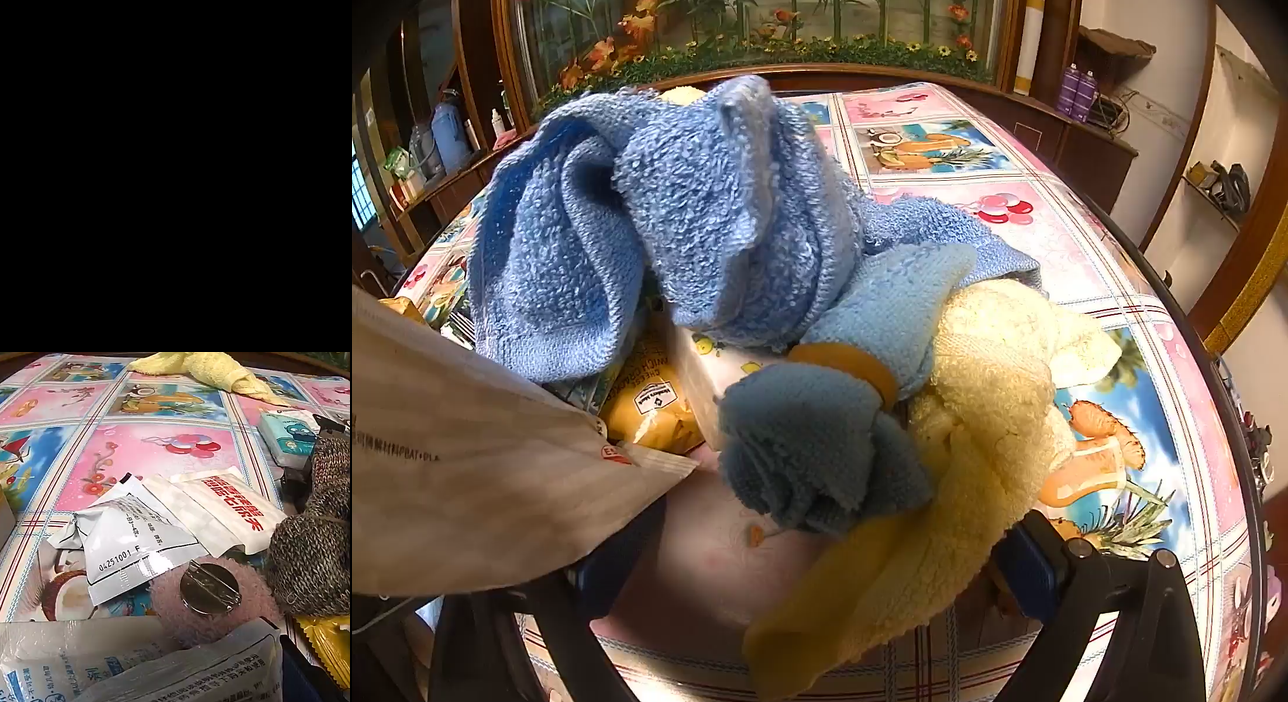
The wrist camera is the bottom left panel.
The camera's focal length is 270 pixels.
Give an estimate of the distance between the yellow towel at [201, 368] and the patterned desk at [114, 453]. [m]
About 0.222 m.

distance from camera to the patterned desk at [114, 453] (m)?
About 0.199 m.

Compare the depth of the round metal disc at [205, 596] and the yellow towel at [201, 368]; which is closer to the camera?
The round metal disc.

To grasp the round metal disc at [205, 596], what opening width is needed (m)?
About 0.024 m.

